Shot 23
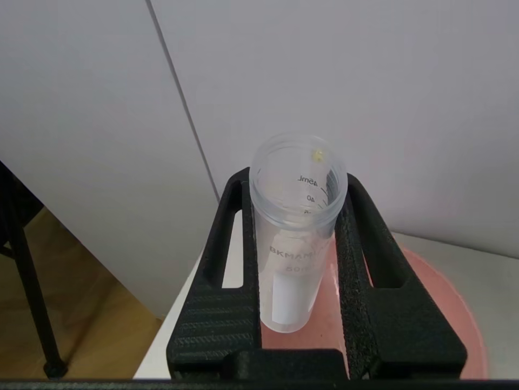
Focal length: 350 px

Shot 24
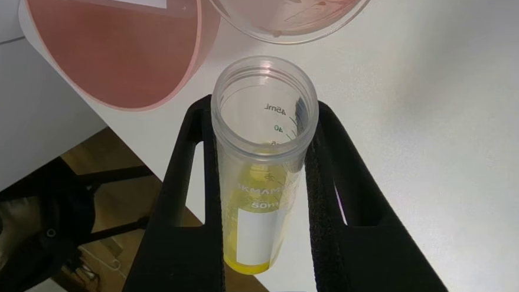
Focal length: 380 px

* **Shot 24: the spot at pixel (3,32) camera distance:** 37 cm
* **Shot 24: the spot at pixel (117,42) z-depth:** 29 cm
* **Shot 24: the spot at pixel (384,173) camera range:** 29 cm
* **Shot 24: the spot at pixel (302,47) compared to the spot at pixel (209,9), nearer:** the spot at pixel (209,9)
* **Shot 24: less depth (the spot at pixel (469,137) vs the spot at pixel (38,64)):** the spot at pixel (469,137)
